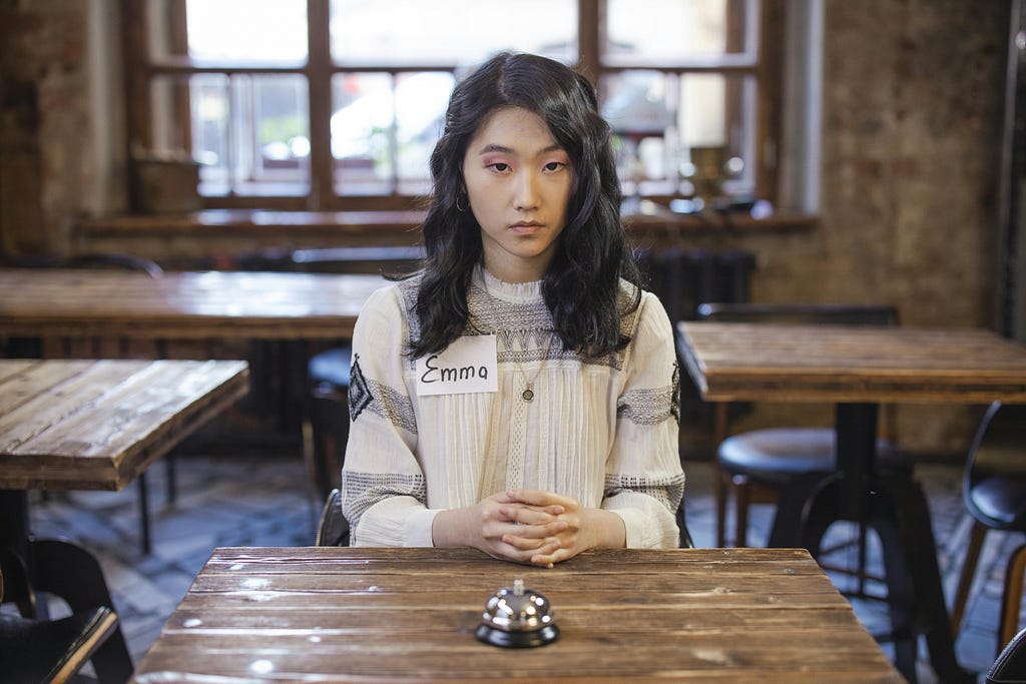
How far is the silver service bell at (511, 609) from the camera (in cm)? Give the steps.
Endpoints: (475, 631), (559, 631)
Actual size ≈ 7.7 cm
Size in pixels = 559 - 475 = 84 px
Focal length ≈ 1130 px
Distance from the camera = focal length × actual size / size in pixels = 1130 × 7.7 / 84 = 103.6 cm
